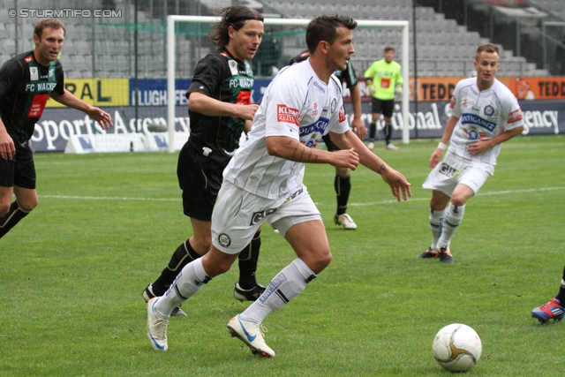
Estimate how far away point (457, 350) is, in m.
8.984
